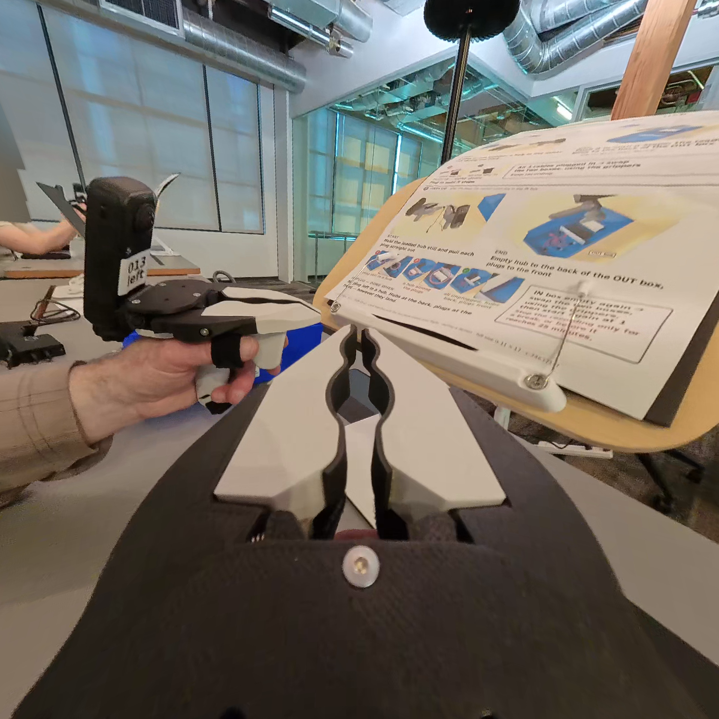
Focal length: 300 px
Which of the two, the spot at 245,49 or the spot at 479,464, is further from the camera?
Looks like the spot at 245,49.
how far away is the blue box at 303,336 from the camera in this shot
Around 0.52 m.
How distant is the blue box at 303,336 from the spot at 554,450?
Just about 1.33 m.
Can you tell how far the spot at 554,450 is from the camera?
1.33 m.
